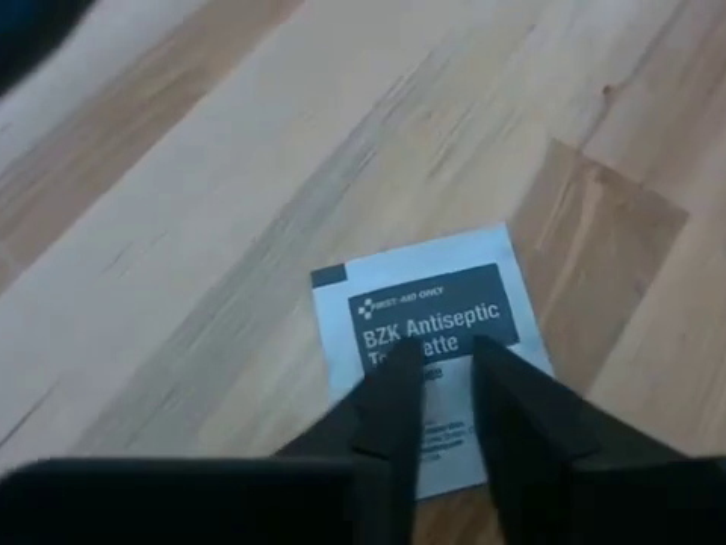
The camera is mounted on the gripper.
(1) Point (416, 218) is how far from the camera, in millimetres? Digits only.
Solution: 119
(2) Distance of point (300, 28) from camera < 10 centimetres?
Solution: no
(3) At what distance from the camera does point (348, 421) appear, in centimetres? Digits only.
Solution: 6.7
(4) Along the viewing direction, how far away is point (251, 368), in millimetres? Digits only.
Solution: 111
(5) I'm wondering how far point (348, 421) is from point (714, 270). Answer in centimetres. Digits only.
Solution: 9.3
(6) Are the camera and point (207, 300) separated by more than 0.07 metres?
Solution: yes
